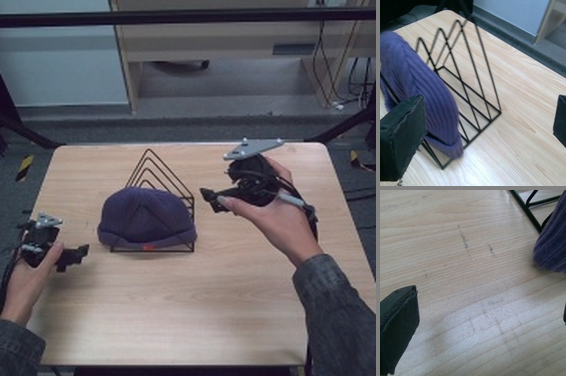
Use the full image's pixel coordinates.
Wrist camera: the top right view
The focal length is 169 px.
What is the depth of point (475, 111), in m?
0.352
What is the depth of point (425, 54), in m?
0.448
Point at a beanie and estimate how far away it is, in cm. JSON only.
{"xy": [416, 89], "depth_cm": 19.6}
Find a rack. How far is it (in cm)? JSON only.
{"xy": [467, 73], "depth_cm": 41.6}
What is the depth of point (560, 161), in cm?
30.0
